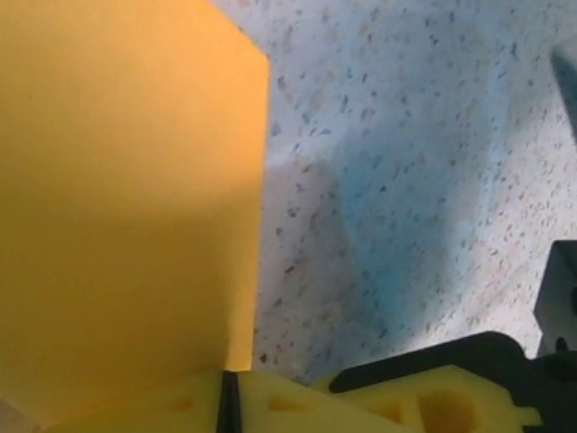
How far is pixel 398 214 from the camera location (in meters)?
0.150

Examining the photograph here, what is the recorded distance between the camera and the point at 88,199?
0.255 feet

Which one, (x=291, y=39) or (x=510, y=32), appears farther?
(x=510, y=32)

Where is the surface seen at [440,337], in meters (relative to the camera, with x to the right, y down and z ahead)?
(0.046, 0.037, 0.192)

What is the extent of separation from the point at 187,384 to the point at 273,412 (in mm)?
14

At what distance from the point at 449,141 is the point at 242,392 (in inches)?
3.95

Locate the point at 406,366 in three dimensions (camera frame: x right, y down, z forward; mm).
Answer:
(24, 31, 127)

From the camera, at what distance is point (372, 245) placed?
0.144 m

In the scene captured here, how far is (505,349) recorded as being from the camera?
0.124 metres

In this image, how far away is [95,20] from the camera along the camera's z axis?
0.071 metres

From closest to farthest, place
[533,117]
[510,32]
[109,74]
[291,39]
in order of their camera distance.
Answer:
[109,74] → [291,39] → [510,32] → [533,117]

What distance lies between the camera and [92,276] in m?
0.082

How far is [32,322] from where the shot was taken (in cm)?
7.7

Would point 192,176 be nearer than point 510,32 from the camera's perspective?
Yes

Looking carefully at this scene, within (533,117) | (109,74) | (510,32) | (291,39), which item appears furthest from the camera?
(533,117)

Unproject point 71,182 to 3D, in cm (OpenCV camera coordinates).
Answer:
(-2.8, -0.4, 7.5)

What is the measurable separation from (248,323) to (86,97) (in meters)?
0.056

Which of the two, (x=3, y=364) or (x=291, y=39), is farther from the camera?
(x=291, y=39)

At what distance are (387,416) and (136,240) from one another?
65 mm

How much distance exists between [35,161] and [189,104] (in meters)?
0.025

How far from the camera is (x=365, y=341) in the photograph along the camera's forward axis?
0.510 ft

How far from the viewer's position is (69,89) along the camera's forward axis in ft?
0.232
